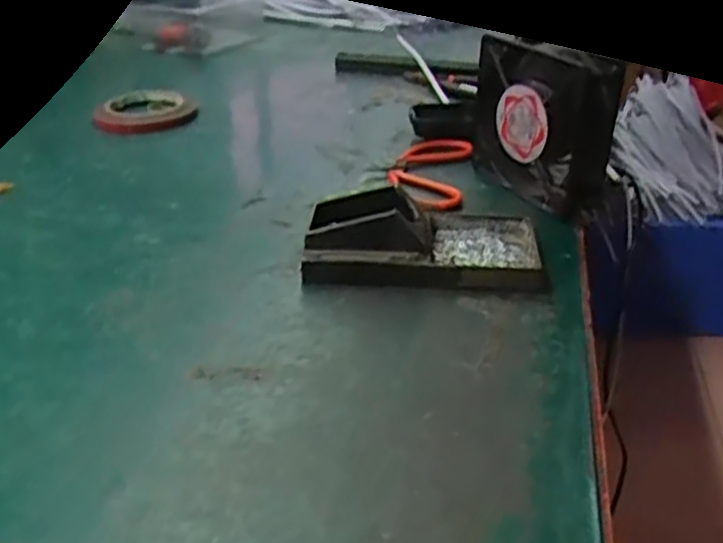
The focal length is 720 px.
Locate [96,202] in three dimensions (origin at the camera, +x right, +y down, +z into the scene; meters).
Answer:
(-0.221, -0.058, 0.596)

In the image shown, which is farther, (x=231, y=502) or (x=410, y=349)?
(x=410, y=349)

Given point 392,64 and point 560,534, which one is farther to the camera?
point 392,64

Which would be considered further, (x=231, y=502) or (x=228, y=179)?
(x=228, y=179)

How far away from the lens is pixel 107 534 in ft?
1.006

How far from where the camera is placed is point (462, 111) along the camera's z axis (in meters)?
0.782

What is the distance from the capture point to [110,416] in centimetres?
37.1

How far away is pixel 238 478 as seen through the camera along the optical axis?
0.335 meters

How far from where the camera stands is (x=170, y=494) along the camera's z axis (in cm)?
32.7

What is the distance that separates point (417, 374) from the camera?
400 mm

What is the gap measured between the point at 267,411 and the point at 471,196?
317 mm

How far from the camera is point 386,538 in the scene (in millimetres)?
305

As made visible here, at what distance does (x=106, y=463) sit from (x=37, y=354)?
0.107 metres

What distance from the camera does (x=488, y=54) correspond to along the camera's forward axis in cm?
61.1

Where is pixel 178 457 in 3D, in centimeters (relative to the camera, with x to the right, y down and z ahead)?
(-9.0, 9.1, 35.0)

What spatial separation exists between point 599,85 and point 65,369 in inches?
17.20

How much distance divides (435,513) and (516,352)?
130 mm

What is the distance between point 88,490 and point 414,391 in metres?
0.168

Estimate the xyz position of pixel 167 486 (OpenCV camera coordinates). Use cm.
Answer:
(-9.0, 10.0, 33.2)

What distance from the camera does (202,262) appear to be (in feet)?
1.652

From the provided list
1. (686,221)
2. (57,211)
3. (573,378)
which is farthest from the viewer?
(686,221)

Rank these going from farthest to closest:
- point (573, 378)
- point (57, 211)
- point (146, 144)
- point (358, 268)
point (146, 144) → point (57, 211) → point (358, 268) → point (573, 378)

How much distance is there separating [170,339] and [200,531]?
14.2 centimetres
